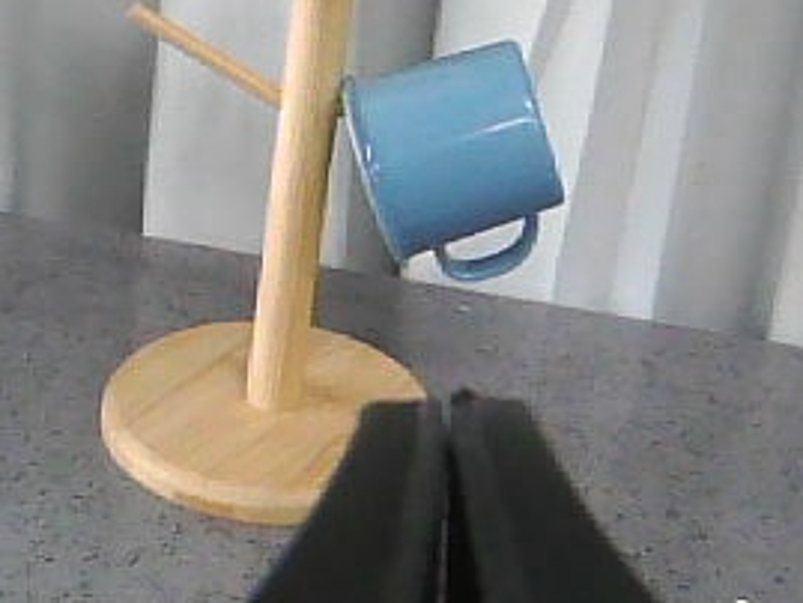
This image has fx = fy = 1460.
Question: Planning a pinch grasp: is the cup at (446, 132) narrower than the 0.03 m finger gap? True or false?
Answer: False

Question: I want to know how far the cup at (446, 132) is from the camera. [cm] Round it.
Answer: About 52 cm

